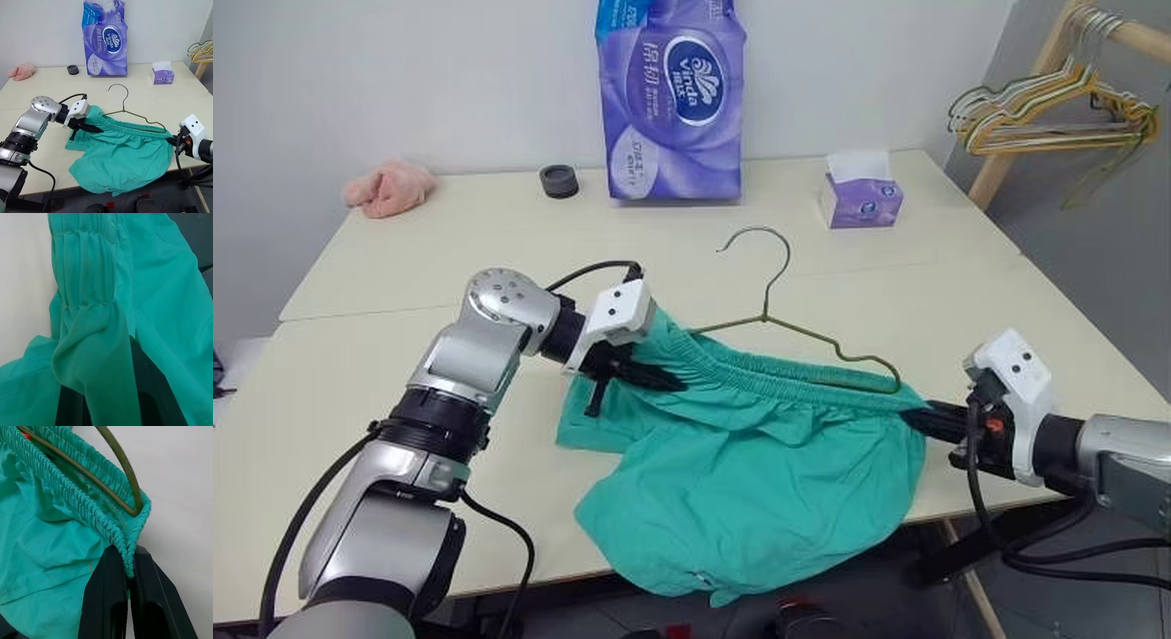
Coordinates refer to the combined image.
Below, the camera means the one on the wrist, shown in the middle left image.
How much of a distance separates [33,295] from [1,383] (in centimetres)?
10.8

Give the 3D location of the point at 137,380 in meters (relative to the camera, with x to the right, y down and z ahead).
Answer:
(0.010, 0.021, 0.063)

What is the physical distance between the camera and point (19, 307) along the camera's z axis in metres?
0.200

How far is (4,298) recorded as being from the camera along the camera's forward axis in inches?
8.04

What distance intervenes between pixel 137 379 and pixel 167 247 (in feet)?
0.501

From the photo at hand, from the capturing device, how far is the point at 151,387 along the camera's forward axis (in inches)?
2.44

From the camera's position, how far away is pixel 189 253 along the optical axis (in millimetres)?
182

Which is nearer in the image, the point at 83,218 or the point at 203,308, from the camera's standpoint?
the point at 83,218

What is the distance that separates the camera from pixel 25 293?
0.683ft

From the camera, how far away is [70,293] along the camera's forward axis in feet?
0.212

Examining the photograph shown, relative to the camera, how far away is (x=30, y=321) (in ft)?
0.633

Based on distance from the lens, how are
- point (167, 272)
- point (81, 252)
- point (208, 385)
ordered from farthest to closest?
point (167, 272) > point (208, 385) > point (81, 252)

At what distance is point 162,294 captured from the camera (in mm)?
148

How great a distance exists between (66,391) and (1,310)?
0.575 ft

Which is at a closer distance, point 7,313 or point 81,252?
point 81,252

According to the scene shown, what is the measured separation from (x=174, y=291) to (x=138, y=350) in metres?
0.104

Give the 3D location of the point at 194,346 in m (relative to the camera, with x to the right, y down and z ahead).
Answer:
(0.061, 0.019, 0.132)
